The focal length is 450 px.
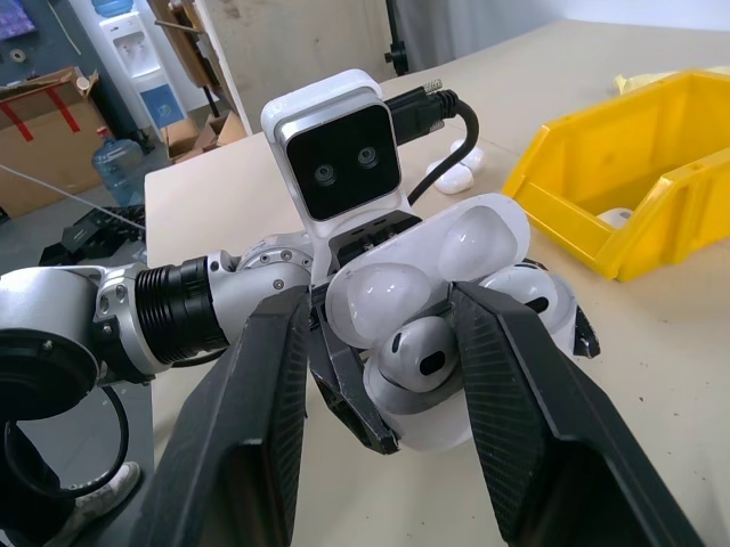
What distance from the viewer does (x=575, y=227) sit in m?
0.302

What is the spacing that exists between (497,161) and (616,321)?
242mm

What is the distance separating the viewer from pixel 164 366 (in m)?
0.258

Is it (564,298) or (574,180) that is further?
(574,180)

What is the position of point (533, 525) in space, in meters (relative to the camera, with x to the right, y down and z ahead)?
(0.025, 0.037, 0.065)

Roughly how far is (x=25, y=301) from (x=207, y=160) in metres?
0.501

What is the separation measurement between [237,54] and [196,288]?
0.892 meters

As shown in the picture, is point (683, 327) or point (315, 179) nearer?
point (315, 179)

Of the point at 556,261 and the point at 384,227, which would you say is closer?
the point at 384,227

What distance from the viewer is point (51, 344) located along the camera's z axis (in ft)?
0.715

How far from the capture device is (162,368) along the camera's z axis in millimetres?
257

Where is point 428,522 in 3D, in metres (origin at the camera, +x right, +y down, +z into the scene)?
(0.032, 0.118, 0.210)

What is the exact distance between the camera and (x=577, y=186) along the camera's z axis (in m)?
0.367

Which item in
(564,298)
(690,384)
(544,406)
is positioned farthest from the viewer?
(690,384)

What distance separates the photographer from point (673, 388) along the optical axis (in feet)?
0.769

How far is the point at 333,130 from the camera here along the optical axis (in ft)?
0.525

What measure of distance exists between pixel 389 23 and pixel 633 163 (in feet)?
2.889

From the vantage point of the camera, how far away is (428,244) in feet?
0.344

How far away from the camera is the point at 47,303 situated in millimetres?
229

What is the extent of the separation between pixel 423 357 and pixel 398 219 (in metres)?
0.100

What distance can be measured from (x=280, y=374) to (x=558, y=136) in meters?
0.340

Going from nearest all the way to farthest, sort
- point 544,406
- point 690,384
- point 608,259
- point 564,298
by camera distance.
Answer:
point 544,406
point 564,298
point 690,384
point 608,259

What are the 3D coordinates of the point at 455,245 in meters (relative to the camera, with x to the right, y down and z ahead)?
(0.022, -0.006, 0.104)
